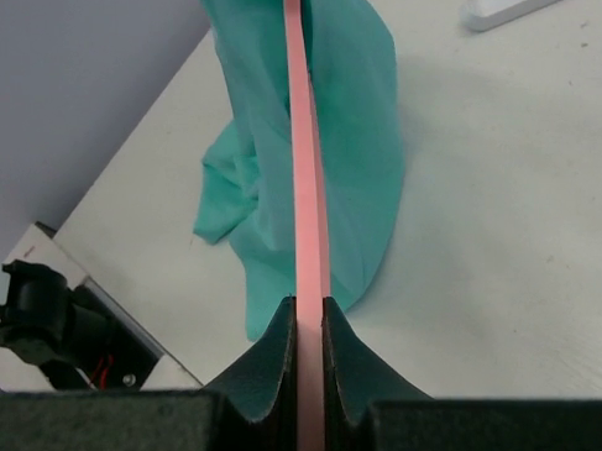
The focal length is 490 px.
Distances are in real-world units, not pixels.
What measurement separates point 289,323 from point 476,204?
14.77 inches

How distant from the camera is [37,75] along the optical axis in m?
0.71

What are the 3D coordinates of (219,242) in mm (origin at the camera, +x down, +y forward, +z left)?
(21, 587, 97)

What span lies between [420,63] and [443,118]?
0.295 ft

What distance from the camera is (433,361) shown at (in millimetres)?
407

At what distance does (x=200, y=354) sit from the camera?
1.722ft

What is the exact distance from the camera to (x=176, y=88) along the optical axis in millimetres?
787

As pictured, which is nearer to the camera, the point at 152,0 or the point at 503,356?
the point at 503,356

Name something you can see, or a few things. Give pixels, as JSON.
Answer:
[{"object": "hanger", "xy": [302, 161]}, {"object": "shirt", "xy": [350, 121]}]

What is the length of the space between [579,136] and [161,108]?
59.7 cm

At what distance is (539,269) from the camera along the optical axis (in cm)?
40.1

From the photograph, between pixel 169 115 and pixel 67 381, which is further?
pixel 169 115

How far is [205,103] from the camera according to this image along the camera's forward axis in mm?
730

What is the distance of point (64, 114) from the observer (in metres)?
0.75

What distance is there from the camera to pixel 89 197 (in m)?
0.76

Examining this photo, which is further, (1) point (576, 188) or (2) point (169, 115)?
(2) point (169, 115)

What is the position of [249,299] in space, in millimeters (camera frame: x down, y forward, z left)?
(79, 516, 55)

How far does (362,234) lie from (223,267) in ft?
0.65
